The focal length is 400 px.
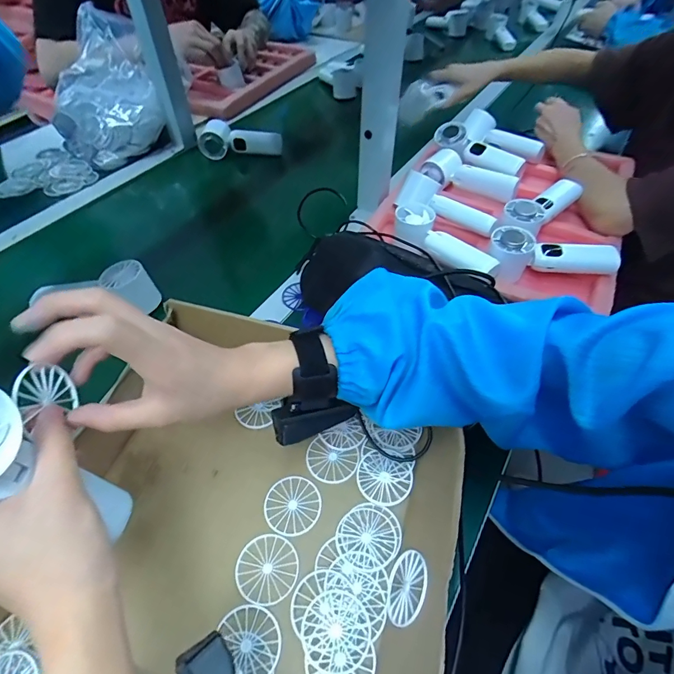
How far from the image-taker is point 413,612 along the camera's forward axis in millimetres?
287

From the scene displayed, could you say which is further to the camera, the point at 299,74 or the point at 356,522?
the point at 299,74

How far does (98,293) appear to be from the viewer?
0.792ft

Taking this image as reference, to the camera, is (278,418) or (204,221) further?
(204,221)

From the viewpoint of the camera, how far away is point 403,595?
30.6 centimetres

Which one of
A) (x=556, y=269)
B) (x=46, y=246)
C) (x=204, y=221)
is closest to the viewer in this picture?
(x=556, y=269)

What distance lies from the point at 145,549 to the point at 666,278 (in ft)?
2.871

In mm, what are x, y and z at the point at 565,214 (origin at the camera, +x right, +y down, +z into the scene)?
(347, -187, 616)

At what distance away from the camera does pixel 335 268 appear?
471mm

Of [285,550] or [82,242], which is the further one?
[82,242]

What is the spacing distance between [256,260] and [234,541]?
75.2 cm

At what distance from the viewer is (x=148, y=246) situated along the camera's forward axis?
2.856 feet

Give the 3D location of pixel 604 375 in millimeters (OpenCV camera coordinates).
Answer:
(177, 26, 269)

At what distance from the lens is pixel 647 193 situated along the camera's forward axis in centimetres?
54.7

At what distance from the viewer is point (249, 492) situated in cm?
38.1

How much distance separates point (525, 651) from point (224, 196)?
90.3 cm

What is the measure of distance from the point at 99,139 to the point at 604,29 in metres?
1.598

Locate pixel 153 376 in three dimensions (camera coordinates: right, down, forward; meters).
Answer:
(-0.116, 0.025, 0.255)

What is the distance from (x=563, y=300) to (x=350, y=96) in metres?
0.840

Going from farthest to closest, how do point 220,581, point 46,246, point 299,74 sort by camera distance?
point 299,74 → point 46,246 → point 220,581

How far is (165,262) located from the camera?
2.936 feet

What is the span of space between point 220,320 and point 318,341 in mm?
140

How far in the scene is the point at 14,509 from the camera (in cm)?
20.6
